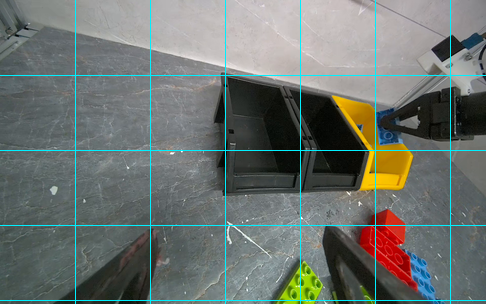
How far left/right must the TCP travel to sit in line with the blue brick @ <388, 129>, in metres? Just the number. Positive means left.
-0.281
